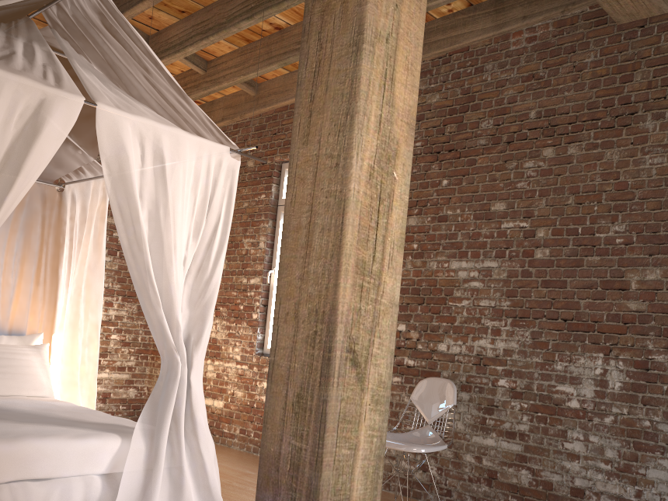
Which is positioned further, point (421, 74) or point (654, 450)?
point (421, 74)

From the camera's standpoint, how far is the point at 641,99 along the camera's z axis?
164 inches

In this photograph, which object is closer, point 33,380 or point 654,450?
point 654,450

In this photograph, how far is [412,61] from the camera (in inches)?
89.1

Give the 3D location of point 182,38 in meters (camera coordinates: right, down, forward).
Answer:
(-1.18, -1.63, 5.50)

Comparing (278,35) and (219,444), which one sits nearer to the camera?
(278,35)

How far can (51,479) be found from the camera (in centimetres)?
322

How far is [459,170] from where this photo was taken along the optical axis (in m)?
4.99

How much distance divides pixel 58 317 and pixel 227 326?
165cm

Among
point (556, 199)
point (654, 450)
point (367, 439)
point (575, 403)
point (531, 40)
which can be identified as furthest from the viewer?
point (531, 40)

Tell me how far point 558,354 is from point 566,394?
0.82 ft

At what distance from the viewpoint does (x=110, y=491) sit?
3364mm

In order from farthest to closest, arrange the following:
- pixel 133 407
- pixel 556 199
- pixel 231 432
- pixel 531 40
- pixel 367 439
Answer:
pixel 133 407 → pixel 231 432 → pixel 531 40 → pixel 556 199 → pixel 367 439

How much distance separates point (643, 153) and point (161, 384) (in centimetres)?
307

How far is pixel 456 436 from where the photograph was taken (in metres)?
4.63

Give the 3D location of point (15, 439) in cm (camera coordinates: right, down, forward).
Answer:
(-148, 88, 314)

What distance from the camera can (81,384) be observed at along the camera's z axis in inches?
192

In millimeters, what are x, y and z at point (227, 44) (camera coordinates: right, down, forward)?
(-895, -1713, 5935)

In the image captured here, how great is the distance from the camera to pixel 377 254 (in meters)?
2.12

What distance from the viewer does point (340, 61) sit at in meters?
2.15

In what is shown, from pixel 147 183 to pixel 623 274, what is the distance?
2.76 meters

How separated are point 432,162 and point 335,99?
3127 mm

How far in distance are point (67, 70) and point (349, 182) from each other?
3045mm
